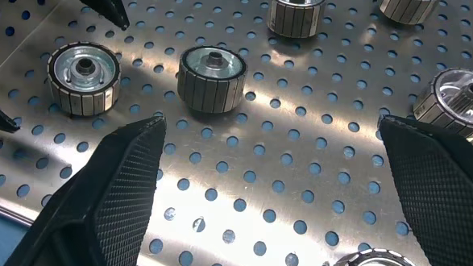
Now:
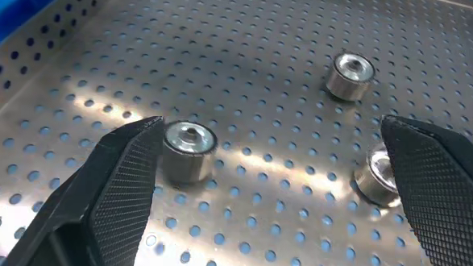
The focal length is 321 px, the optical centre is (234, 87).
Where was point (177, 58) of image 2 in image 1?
out of view
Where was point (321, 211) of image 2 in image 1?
[371, 150]
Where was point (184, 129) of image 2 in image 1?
[208, 53]
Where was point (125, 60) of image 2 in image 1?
out of view
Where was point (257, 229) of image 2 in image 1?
[293, 167]
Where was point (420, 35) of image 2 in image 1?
out of view
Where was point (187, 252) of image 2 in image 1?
[213, 189]
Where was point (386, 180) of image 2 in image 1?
[455, 113]
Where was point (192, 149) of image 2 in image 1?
[217, 75]
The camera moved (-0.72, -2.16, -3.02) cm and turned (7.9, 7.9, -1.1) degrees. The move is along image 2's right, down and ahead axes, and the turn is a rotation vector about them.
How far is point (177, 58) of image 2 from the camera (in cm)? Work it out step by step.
Match in image 1: out of view, so can't triangulate
Depth by eye ~ 29.1 cm
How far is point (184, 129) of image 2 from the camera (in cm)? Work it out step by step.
Match in image 1: (208, 53)
Lens distortion: small
With the camera's turn undone = (208, 53) rotated by (-7.9, -7.9, 1.1) degrees = (163, 96)
Parallax in y = 96 - 129 = -33 px
Pixels from centre = 96 - 87 = 9 px
Depth = (focal length * move down - pixels from centre * move ahead) / parallax = (321 * (-2.16) - 9 * (-3.02)) / (-33) = (-693.36 - (-27.18)) / (-33) = -666.18 / (-33) = 20.2 cm
